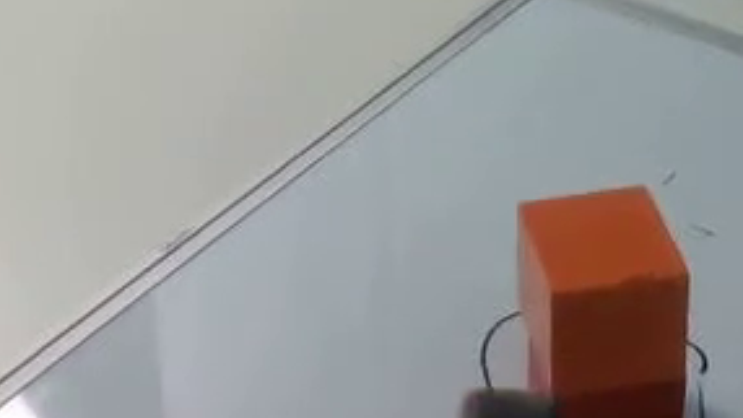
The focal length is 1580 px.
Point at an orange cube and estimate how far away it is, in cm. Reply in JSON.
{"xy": [604, 268], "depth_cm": 54.2}
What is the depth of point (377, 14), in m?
0.894
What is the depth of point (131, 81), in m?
0.846
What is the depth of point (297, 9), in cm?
90.1
